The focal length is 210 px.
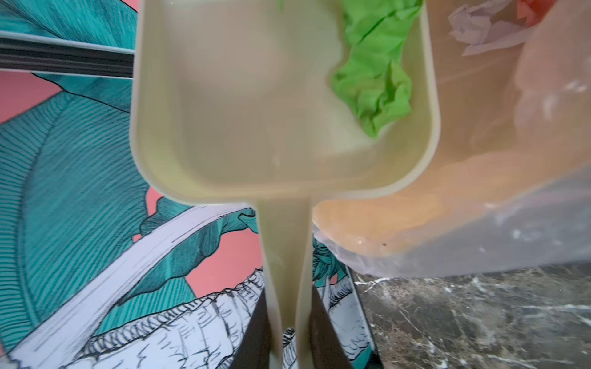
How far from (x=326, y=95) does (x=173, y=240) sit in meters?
0.371

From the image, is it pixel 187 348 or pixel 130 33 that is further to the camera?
pixel 130 33

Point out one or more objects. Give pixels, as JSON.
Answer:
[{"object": "cream dustpan", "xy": [255, 111]}]

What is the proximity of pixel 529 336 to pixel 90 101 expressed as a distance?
28.73 inches

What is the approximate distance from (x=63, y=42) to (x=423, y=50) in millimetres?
532

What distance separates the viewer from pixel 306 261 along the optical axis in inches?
2.90

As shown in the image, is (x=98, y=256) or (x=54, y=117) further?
(x=54, y=117)

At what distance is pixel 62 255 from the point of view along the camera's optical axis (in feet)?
0.948

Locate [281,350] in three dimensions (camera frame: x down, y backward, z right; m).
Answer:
(0.048, -0.061, -0.002)

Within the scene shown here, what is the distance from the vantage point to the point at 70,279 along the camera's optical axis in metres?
0.286

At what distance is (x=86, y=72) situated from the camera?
373mm

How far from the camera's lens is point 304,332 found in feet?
0.217

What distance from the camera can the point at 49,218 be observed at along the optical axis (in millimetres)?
295

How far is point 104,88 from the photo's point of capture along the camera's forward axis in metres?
0.386

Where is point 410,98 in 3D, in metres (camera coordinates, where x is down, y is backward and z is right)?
(-0.032, -0.089, 0.052)

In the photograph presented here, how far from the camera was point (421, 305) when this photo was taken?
0.357m

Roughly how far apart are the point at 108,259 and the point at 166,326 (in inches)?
5.12

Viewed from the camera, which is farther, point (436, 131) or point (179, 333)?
point (179, 333)
